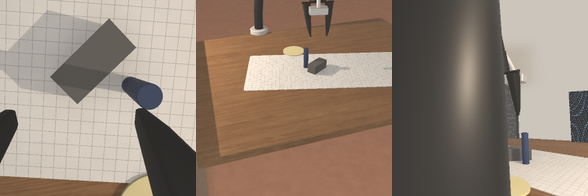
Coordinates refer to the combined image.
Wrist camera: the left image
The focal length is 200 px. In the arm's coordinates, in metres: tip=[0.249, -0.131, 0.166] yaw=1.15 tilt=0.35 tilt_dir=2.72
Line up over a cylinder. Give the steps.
Cylinder: at (143, 92)
Going straight down, the gripper lands at: (85, 91)
Offset right in the picture ≈ 0.044 m
Offset up in the picture ≈ 0.005 m
Picture right, in the arm's axes = (cos(yaw), sin(yaw)) = (cos(1.15), sin(1.15)) = (0.408, 0.913)
Picture up, in the arm's axes = (-sin(yaw), cos(yaw)) = (-0.913, 0.408)
Move = offset right · picture right + offset up · picture up = 0.044 · (0.408, 0.913) + 0.005 · (-0.913, 0.408) = (0.013, 0.042) m
New position = tip + move = (0.249, -0.131) + (0.013, 0.042) = (0.262, -0.089) m
Distance to move = √(0.013² + 0.042²) = 0.044 m
Lined up to begin with (within 0.02 m)? 0.044 ≥ 0.02, so no
